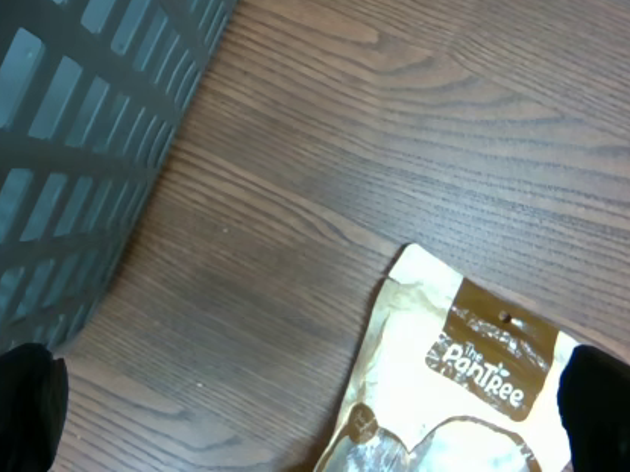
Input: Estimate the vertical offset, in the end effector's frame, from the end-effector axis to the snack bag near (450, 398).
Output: down: 170 millimeters
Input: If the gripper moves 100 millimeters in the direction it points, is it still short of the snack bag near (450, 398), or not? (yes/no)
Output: yes
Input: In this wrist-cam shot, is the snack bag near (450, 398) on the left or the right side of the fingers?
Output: right
